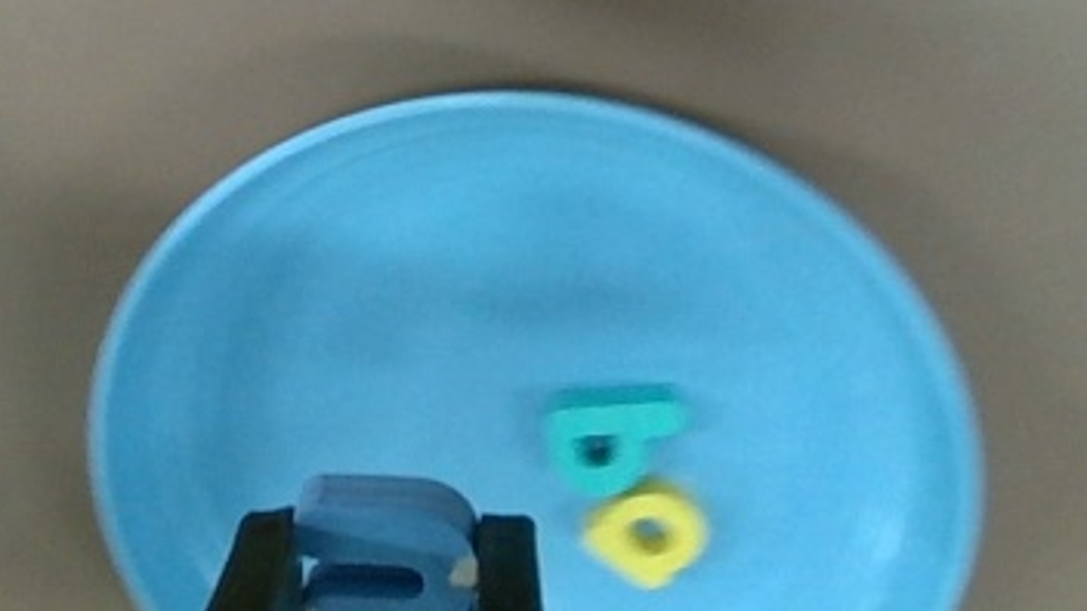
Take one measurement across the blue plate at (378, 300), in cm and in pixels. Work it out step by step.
Real size ≈ 18.6 cm
Opposite edges: (115, 317), (977, 461)
Size in the image = √((977 - 115)² + (461 - 317)²) = 874 px
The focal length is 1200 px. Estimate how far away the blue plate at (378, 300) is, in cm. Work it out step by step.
Distance from the camera = focal length · real size / size in the image = 1200 · 18.6 / 874 = 25.5 cm
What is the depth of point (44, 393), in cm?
30.3
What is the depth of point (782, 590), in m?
0.287
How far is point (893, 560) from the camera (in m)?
0.272
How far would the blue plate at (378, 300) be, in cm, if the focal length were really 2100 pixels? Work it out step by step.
Distance from the camera = focal length · real size / size in the image = 2100 · 18.6 / 874 = 44.7 cm
